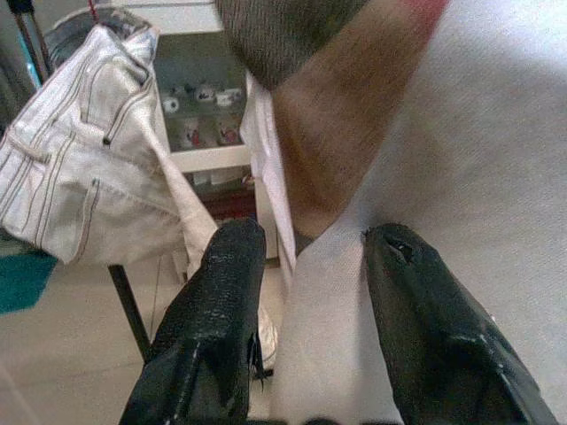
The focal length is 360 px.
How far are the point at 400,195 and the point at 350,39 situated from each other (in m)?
0.04

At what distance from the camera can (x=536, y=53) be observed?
6.9 cm

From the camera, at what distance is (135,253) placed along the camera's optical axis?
490mm

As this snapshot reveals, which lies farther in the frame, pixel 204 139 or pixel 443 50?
pixel 204 139

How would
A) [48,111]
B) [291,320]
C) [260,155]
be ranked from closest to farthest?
[291,320] < [48,111] < [260,155]

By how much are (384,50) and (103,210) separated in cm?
43.6

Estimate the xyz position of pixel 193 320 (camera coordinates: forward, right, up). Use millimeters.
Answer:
(62, -16, -19)

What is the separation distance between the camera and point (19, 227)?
42.4 cm

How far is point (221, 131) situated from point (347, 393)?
1.03 meters

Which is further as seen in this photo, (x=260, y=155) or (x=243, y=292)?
(x=260, y=155)

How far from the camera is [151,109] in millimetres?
387

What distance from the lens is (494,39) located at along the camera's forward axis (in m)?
0.07

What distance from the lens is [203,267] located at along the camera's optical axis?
2.98 inches

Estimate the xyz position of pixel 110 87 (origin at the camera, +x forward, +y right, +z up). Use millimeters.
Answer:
(373, -185, 131)

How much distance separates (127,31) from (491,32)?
521 mm

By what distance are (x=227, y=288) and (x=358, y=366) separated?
72mm

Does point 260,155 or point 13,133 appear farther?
point 260,155

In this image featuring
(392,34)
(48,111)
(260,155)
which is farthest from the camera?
(260,155)

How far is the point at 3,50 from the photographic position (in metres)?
1.00

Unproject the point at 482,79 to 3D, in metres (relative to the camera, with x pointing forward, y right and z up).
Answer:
(0.072, 0.040, 0.027)

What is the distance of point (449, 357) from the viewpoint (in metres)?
0.06

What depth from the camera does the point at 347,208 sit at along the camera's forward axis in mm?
95

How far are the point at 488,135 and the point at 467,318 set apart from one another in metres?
0.04
